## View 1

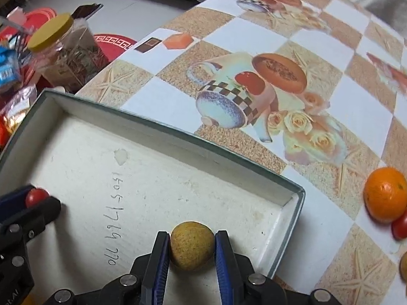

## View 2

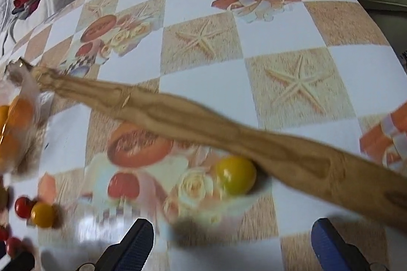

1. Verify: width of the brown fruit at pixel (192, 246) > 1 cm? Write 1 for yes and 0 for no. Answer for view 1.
1
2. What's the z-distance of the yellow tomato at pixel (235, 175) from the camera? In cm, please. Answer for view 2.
Maybe 11.5 cm.
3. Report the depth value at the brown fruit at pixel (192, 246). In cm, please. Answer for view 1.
10.3 cm.
